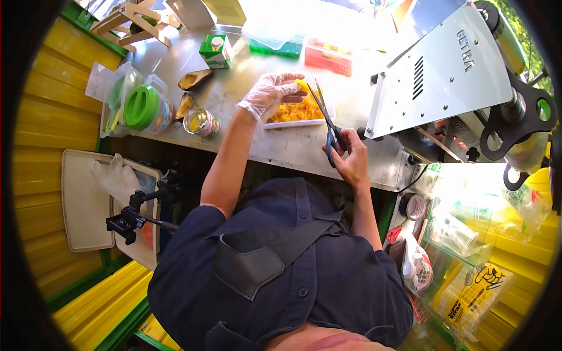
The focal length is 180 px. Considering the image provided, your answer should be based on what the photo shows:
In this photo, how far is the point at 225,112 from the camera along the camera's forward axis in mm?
514

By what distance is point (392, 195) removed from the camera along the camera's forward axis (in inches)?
22.06

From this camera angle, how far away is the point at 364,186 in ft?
1.326

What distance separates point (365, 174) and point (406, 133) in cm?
15.0

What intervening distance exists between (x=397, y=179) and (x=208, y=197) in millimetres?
571

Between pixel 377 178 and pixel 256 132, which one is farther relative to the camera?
pixel 377 178

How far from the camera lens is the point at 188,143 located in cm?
49.7

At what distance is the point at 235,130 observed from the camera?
339 millimetres

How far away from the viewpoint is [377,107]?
0.479 m

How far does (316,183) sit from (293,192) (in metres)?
0.733

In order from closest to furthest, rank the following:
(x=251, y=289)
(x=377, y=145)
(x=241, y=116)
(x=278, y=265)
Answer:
(x=251, y=289) → (x=278, y=265) → (x=241, y=116) → (x=377, y=145)

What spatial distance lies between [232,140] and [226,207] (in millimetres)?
152

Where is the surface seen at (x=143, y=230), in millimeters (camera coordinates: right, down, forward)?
(-700, 293, 622)

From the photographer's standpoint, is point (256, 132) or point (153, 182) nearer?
point (256, 132)

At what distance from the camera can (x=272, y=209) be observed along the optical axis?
337mm

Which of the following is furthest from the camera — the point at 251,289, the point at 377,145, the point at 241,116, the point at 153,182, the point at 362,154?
the point at 153,182

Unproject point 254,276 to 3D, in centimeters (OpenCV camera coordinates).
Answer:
(-3.9, 12.1, 17.7)

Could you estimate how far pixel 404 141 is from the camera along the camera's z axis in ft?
1.224

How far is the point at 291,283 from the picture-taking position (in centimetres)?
17.6

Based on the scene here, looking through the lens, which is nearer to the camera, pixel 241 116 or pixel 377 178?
pixel 241 116

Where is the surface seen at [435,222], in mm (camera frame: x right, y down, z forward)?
(562, 203, 501)

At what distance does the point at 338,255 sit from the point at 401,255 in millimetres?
484

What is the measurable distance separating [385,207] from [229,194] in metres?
0.556
